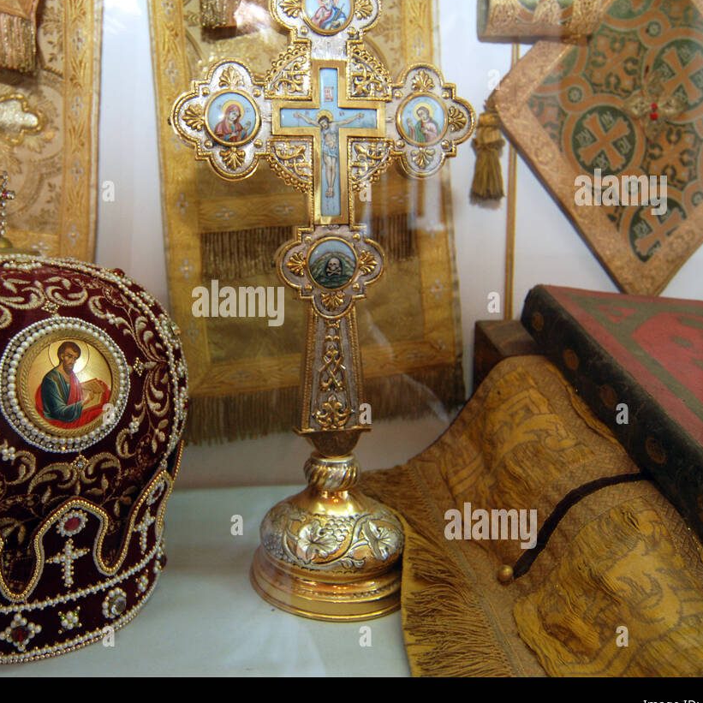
(1) Longest visible extent of the gold tassel @ x=487, y=157?
a: 0.079 m
b: 0.236 m
c: 0.408 m
d: 0.137 m
Solution: a
(2) open gripper how much for the gold tassel @ x=487, y=157?
Solution: 0.017 m
(3) Any idea how wide the cross base pedestal @ x=330, y=547 is?
a: 0.047 m
b: 0.090 m
c: 0.024 m
Solution: b
